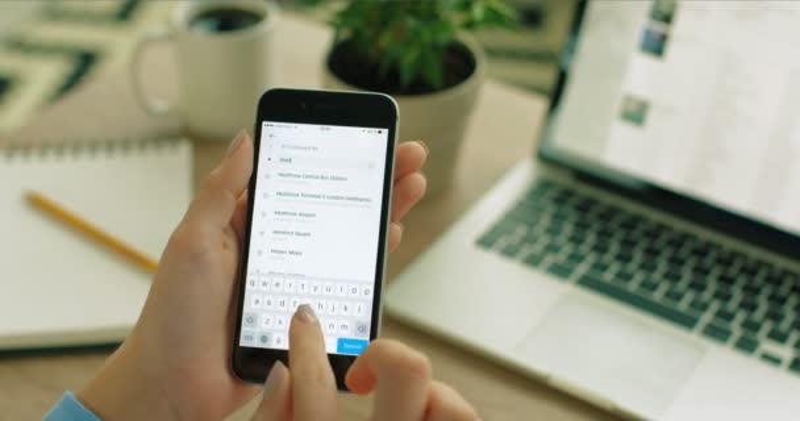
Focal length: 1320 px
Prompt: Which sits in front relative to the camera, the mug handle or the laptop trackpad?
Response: The laptop trackpad.

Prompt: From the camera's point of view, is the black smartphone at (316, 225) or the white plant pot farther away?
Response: The white plant pot.

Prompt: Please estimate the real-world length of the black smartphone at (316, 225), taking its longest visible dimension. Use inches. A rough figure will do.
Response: Approx. 6 inches.

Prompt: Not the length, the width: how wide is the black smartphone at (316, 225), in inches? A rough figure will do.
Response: Approx. 3 inches.

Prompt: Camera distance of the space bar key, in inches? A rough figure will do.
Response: Approx. 32 inches.

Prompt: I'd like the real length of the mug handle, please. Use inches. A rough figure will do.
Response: Approx. 2 inches.

